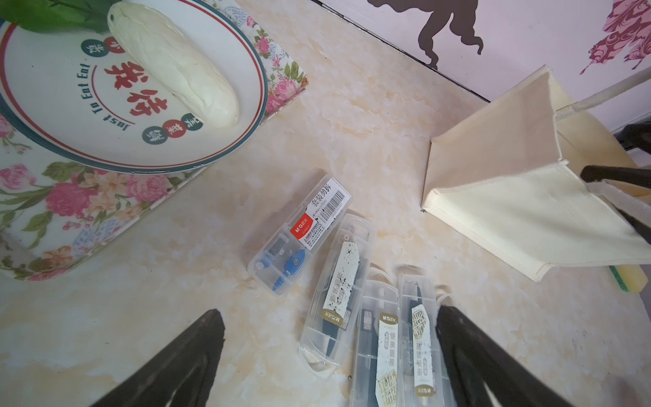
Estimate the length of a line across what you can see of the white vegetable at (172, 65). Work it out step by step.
True size ≈ 4.1 cm
Edge pixels: (158, 80), (194, 45)
Size in the image = sqrt((194 - 158)^2 + (80 - 45)^2) = 50 px
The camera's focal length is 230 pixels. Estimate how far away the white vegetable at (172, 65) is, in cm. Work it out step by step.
Distance from the camera = focal length * true size / size in the image = 230 * 4.1 / 50 = 18.9 cm
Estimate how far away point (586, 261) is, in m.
0.289
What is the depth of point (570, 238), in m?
0.268
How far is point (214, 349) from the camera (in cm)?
9.0
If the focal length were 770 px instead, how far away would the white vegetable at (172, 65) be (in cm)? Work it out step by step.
Distance from the camera = focal length * true size / size in the image = 770 * 4.1 / 50 = 63.1 cm
